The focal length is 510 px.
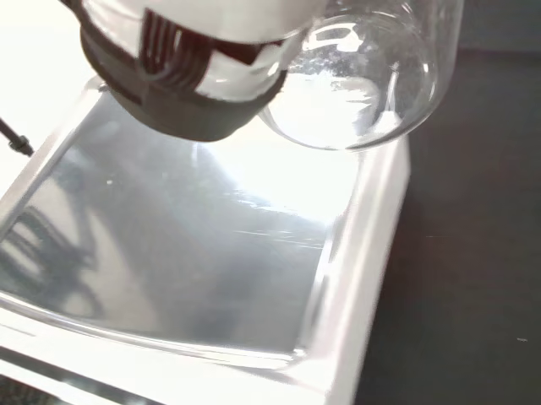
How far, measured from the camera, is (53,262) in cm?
25.3

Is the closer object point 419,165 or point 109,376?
point 109,376

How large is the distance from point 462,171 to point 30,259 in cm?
24.6

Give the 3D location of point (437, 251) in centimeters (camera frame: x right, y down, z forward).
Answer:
(9.1, 2.7, 28.6)

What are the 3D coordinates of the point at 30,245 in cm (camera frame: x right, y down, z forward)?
(-12.2, 2.1, 26.2)

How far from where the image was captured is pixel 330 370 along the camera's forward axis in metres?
0.201

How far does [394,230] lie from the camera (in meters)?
0.295

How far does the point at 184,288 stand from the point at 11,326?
0.277 feet

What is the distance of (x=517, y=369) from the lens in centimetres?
24.2

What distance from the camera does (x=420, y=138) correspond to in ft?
1.104

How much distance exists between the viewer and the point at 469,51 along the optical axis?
0.376 meters

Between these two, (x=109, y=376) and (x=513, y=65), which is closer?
(x=109, y=376)

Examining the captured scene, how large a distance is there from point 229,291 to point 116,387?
0.200 feet

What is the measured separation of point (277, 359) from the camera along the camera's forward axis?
20.7cm

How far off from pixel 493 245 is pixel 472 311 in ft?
0.137

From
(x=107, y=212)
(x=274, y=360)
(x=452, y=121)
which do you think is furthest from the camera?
(x=452, y=121)

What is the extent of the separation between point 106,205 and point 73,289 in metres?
0.048

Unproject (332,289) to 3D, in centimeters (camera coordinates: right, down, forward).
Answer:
(2.5, 3.7, 21.9)

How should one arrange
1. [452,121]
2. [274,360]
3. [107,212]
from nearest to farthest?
[274,360] < [107,212] < [452,121]

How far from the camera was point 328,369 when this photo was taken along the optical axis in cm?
20.1

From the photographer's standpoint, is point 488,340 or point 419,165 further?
point 419,165

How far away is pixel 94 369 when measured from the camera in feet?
0.731

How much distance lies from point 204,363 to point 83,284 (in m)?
0.073
